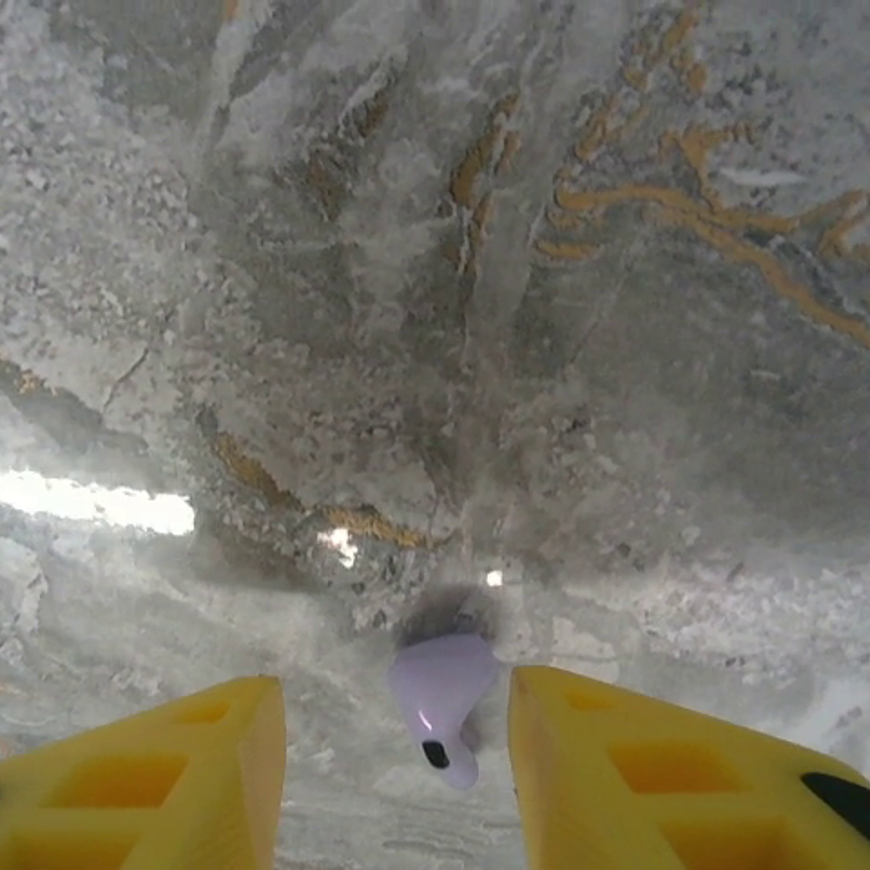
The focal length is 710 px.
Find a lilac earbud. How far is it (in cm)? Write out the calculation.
Location: (444, 675)
Opposite edges: (427, 757), (450, 635)
Apparent span = sqrt((450 - 427)**2 + (757 - 635)**2) = 124 px
Actual span ~ 1.8 cm
Distance from the camera = focal length * actual span / apparent span = 710 * 1.8 / 124 = 10.3 cm
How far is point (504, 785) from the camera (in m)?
0.13
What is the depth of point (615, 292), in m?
0.09
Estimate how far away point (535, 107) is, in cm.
8.3
